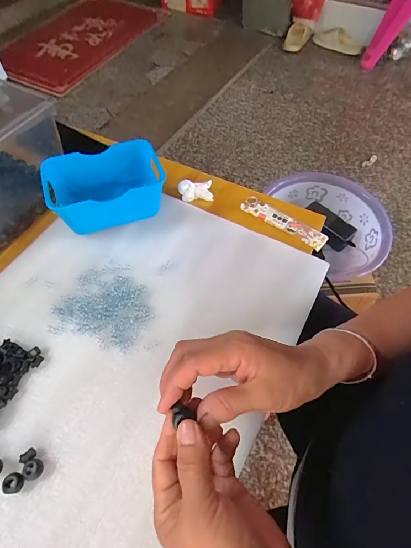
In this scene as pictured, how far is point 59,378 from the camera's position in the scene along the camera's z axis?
1.202 feet

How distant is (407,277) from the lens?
1.03m

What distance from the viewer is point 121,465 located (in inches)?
12.85

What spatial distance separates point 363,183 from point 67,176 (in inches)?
44.32

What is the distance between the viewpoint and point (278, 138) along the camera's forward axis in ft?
4.41

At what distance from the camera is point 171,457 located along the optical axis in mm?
245

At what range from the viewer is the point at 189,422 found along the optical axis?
23.3cm

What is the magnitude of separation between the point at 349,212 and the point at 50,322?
729 millimetres

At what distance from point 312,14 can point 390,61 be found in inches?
17.16

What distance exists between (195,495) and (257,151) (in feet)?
4.21

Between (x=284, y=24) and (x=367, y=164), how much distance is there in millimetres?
1033

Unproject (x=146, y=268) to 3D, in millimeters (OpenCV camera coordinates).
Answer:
(-78, -7, 439)

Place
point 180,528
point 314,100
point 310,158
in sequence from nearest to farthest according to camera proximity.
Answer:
1. point 180,528
2. point 310,158
3. point 314,100

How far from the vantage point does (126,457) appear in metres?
0.33

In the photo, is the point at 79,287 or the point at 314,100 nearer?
the point at 79,287

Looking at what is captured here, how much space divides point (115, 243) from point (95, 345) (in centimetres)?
14.6

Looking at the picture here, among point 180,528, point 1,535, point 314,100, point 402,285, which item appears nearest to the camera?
point 180,528

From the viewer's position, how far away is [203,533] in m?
0.20

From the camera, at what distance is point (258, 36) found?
5.104ft

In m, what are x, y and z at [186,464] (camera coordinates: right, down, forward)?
(-0.012, 0.127, 0.221)

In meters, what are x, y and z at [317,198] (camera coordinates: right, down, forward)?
(0.288, -0.193, 0.851)

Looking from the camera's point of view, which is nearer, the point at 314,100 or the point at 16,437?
the point at 16,437

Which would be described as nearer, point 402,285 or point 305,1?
point 402,285
